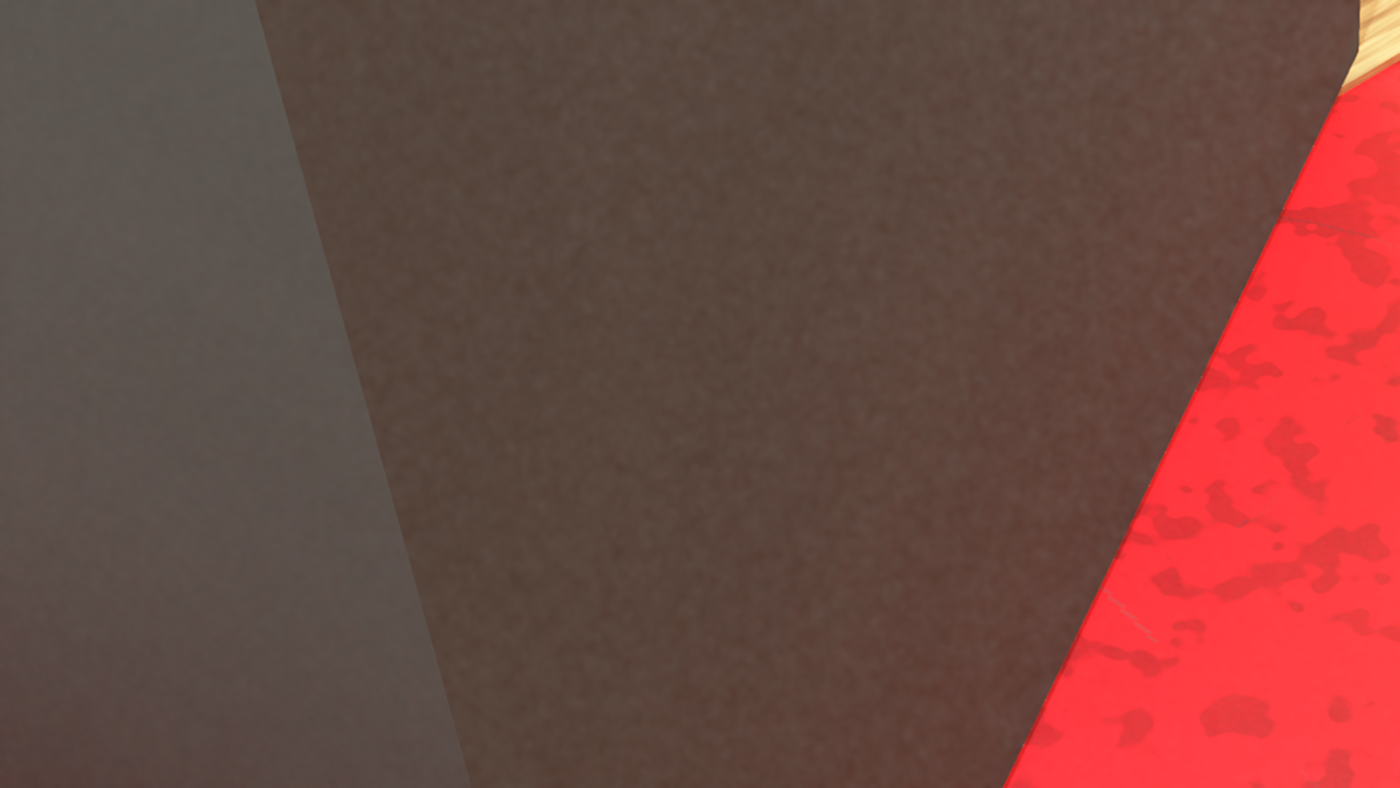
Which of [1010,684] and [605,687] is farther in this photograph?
[1010,684]

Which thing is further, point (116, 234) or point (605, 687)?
point (605, 687)

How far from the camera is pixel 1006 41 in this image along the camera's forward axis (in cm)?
29.3

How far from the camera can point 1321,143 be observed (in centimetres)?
43.7

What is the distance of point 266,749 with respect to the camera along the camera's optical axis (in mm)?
223

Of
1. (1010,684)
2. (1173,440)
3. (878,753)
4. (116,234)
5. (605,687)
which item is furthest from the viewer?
(1173,440)

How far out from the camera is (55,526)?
0.705 ft

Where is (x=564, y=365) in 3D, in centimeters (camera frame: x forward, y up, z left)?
(21.4, 0.2, 1.0)

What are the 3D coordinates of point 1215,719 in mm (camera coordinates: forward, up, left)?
(352, -41, -65)

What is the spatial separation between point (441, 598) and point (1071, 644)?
0.568ft

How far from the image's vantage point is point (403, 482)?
0.195 metres

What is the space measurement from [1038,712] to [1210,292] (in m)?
0.073

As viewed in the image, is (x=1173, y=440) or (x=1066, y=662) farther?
(x=1173, y=440)

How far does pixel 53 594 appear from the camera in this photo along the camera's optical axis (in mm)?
222

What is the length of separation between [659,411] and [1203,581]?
15.7cm

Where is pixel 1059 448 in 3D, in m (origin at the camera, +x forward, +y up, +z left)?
(0.340, -0.007, -0.043)

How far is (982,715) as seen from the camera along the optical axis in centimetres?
33.2

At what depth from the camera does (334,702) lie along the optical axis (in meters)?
0.214

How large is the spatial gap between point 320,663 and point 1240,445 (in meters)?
0.205

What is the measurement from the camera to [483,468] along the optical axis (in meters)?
0.205

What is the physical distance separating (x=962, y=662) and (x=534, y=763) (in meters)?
0.107

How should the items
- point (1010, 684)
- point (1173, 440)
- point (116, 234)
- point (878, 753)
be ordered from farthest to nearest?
1. point (1173, 440)
2. point (1010, 684)
3. point (878, 753)
4. point (116, 234)

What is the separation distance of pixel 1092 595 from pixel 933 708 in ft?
0.193
